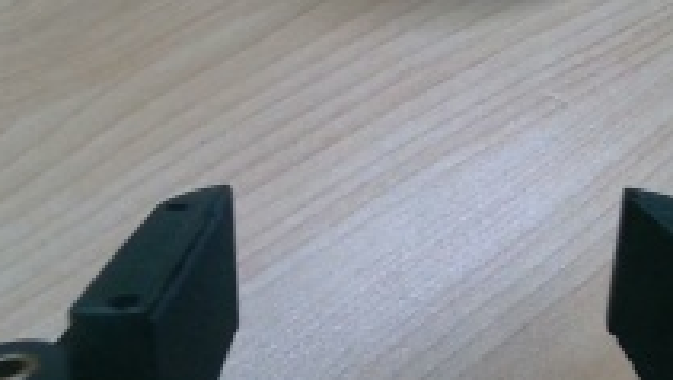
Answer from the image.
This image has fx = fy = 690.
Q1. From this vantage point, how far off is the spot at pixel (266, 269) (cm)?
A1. 15.3 cm

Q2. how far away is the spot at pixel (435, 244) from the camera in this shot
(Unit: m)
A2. 0.156 m

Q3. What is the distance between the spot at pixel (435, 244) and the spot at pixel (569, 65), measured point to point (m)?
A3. 0.073 m

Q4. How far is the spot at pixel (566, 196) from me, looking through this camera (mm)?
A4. 164 mm

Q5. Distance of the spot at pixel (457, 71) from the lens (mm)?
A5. 191 mm

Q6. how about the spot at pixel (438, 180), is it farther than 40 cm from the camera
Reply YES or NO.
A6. NO

